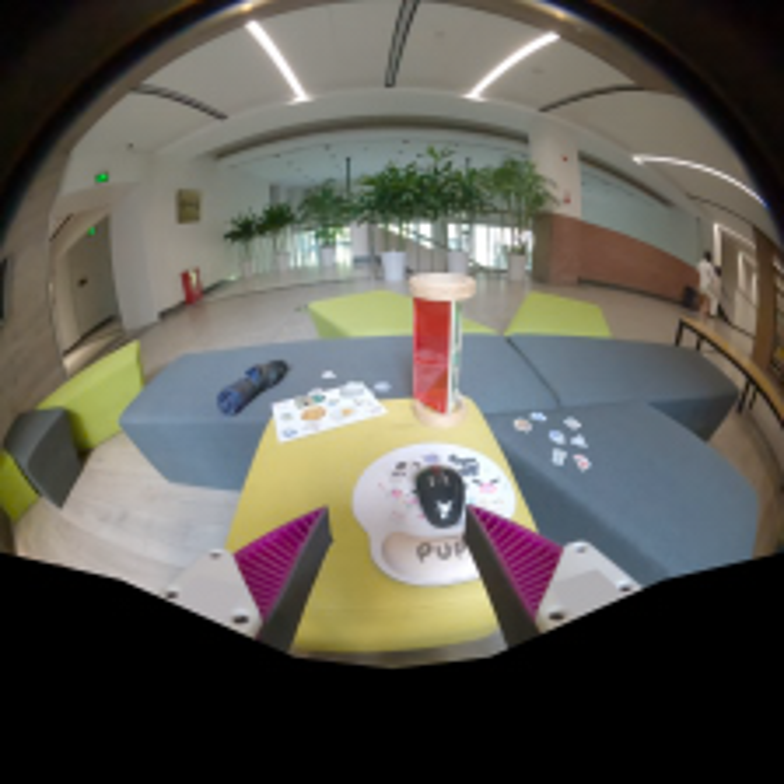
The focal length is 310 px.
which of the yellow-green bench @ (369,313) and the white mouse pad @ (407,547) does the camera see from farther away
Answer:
the yellow-green bench
